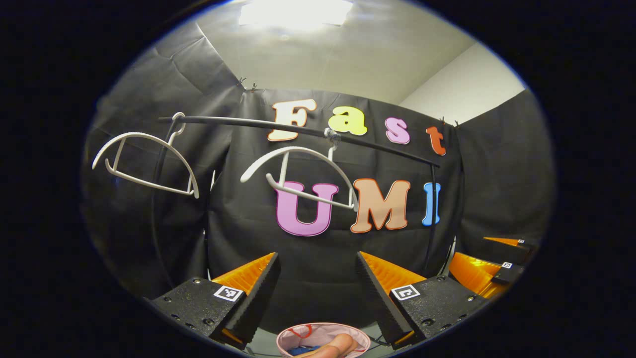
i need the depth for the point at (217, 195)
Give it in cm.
65.3 centimeters
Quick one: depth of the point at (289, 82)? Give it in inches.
68.2 inches
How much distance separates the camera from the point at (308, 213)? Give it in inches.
27.4 inches
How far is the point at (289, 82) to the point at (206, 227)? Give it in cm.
210.2 centimeters
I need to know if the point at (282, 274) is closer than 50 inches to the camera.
yes
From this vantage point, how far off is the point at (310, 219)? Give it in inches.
27.2 inches
